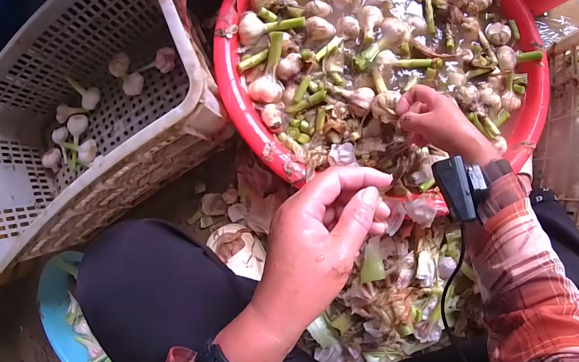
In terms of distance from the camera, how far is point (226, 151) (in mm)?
652

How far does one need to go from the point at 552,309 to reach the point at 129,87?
2.640 ft

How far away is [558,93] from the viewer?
19.63 inches

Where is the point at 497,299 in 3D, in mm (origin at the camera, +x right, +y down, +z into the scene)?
(203, 118, 257)

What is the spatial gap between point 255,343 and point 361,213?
12.0cm

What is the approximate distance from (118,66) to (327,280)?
2.270 feet

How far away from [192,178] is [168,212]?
0.091m

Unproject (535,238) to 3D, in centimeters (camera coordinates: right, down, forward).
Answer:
(23.6, 5.5, 24.6)

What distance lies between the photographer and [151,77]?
2.219 ft

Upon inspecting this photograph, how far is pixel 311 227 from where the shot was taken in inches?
8.86

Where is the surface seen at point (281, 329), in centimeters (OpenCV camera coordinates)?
(-0.8, 9.9, 20.3)

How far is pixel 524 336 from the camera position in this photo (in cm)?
20.7

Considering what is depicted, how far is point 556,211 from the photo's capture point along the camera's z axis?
1.255ft

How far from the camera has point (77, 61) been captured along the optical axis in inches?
23.37

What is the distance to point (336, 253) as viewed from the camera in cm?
21.2

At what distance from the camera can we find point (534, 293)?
0.224 m
